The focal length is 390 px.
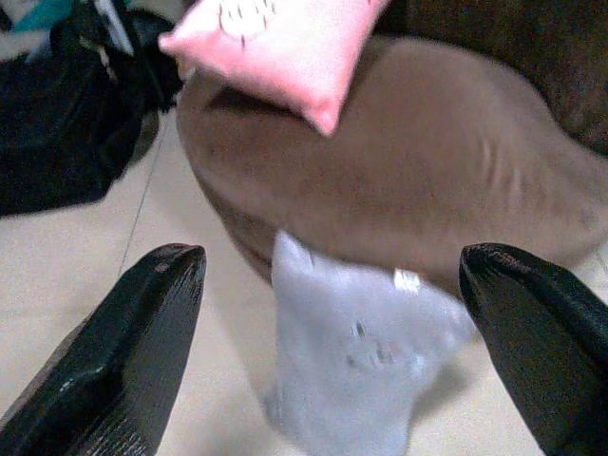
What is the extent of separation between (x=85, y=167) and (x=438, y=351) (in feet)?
3.298

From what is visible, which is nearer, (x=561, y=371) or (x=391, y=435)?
(x=561, y=371)

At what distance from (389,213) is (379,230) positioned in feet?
0.089

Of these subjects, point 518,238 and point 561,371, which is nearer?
point 561,371

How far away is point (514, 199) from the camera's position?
1.688 ft

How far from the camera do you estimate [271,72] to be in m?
0.543

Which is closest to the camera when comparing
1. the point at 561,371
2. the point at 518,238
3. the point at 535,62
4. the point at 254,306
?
the point at 561,371

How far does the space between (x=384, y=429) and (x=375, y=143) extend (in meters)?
0.422

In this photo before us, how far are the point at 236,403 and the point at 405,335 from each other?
446mm

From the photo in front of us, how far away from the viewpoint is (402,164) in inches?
21.52

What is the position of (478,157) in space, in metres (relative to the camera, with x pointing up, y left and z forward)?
(0.095, -0.254, 0.547)

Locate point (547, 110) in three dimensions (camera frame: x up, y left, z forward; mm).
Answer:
(185, -406, 626)

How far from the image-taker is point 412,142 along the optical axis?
56.7 centimetres

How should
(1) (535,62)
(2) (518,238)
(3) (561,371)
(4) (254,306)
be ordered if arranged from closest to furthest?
(3) (561,371) < (2) (518,238) < (1) (535,62) < (4) (254,306)

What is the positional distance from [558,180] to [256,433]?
0.664m

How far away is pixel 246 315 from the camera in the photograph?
85.5cm

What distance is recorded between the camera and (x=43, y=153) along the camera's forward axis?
37.38 inches

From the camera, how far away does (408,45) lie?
76.8cm

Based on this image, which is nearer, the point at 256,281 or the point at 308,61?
the point at 308,61

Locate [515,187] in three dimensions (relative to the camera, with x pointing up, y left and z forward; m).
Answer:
(0.049, -0.294, 0.523)

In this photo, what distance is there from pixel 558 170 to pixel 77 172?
1.094 meters

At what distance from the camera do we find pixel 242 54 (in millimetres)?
539

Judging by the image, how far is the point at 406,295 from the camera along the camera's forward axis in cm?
47.1
